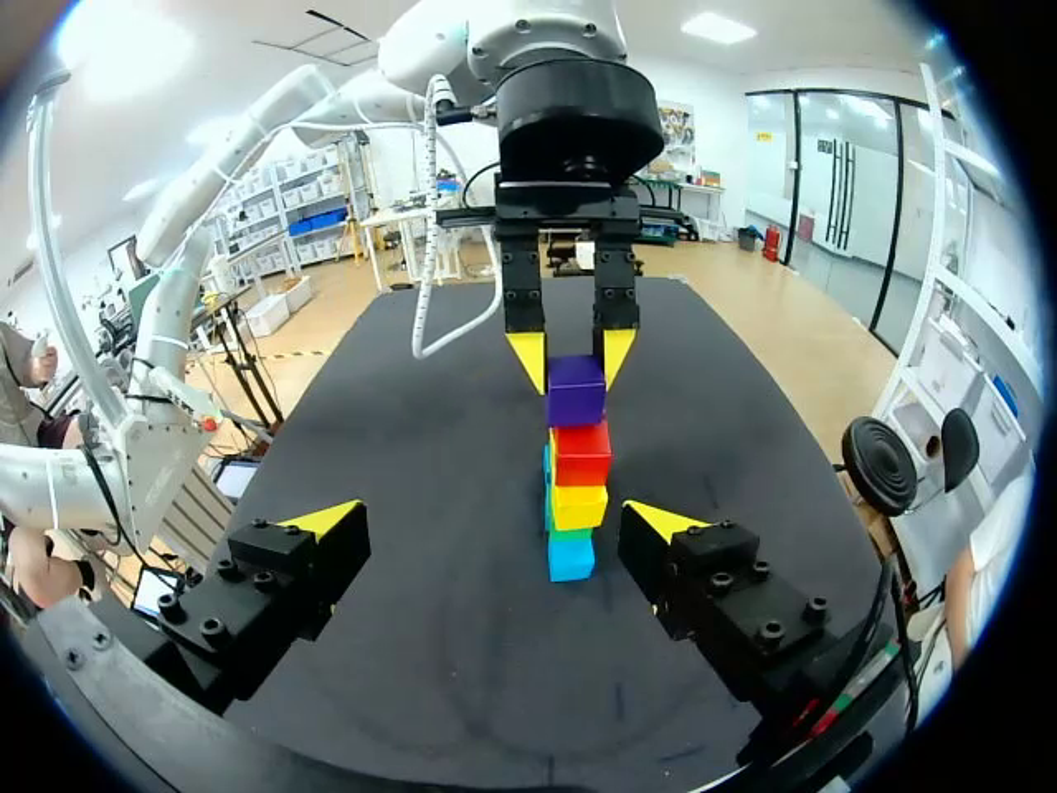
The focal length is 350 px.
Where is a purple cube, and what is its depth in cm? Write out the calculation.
Location: (573, 379)
Edges: (575, 357), (575, 425)
Span in pixels = 425 - 357 = 68 px
True span ≈ 3.8 cm
Distance = focal length * true span / span in pixels = 350 * 3.8 / 68 = 19.6 cm
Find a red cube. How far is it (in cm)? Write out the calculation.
Location: (582, 450)
Edges: (553, 456), (609, 452)
Span in pixels = sqrt((609 - 553)^2 + (456 - 452)^2) = 56 px
True span ≈ 3.1 cm
Distance = focal length * true span / span in pixels = 350 * 3.1 / 56 = 19.4 cm
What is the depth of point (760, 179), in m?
3.135
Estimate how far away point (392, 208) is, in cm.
225.5
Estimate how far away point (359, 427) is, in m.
0.390
